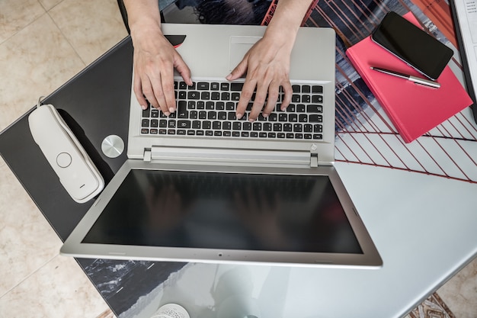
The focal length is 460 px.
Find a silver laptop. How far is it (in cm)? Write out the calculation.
Position in the image: (232, 168)
Edges: (61, 248), (333, 127)
Size in pixels = sqrt((333 - 61)^2 + (248 - 127)^2) = 298 px
True size: about 49.3 cm
Distance from the camera = focal length * true size / size in pixels = 460 * 49.3 / 298 = 76.1 cm
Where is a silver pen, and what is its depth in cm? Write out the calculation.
Position in the image: (408, 77)
Edges: (371, 67), (440, 86)
Size in pixels = sqrt((440 - 371)^2 + (86 - 67)^2) = 72 px
True size: about 13.0 cm
Distance from the camera = focal length * true size / size in pixels = 460 * 13.0 / 72 = 83.1 cm
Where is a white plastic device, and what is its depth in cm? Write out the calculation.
Position in the image: (65, 154)
Edges: (36, 108), (92, 197)
Size in pixels = sqrt((92 - 36)^2 + (197 - 108)^2) = 105 px
True size: about 19.0 cm
Distance from the camera = focal length * true size / size in pixels = 460 * 19.0 / 105 = 83.2 cm
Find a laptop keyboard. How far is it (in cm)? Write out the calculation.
Position in the image: (223, 121)
Edges: (142, 112), (322, 114)
Size in pixels = sqrt((322 - 142)^2 + (114 - 112)^2) = 180 px
True size: about 32.1 cm
Distance from the camera = focal length * true size / size in pixels = 460 * 32.1 / 180 = 82.0 cm
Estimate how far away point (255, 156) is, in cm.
80.6
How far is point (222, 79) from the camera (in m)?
0.830
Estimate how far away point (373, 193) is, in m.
0.856
